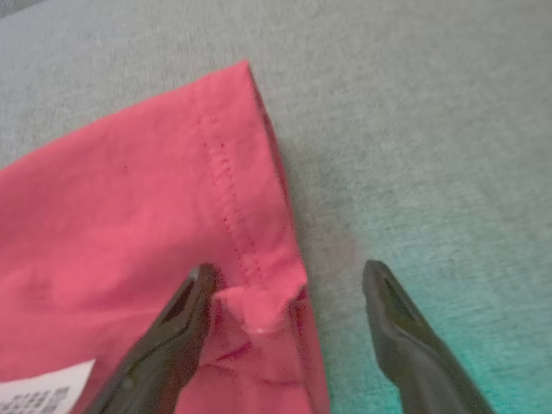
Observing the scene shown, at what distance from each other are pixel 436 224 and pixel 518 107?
0.187 ft

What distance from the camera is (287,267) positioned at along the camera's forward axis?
4.01 inches

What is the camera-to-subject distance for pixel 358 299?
104 mm

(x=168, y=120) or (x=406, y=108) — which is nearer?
(x=168, y=120)

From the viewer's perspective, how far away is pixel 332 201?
0.12m

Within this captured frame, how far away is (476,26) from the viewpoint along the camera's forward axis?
156 mm

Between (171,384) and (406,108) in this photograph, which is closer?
(171,384)

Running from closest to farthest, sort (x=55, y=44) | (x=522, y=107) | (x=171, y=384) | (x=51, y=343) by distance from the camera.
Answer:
(x=171, y=384), (x=51, y=343), (x=522, y=107), (x=55, y=44)

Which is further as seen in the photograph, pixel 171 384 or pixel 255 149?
pixel 255 149

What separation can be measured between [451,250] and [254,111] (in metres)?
0.07

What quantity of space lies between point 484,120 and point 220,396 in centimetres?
12.4

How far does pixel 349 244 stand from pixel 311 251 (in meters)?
0.01

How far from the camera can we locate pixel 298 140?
13.8cm

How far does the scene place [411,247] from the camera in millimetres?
109

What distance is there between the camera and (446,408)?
0.06m

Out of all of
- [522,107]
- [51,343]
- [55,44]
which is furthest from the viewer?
[55,44]

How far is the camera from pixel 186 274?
106 mm

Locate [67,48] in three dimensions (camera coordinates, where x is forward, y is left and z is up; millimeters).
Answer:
(209, 113, 86)

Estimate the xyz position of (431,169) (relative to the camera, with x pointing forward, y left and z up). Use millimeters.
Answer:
(122, -51, 12)

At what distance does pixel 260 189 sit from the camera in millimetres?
105

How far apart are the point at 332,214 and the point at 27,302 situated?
9.8 cm

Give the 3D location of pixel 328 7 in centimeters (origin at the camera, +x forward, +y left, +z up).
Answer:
(18.1, -2.5, 9.3)
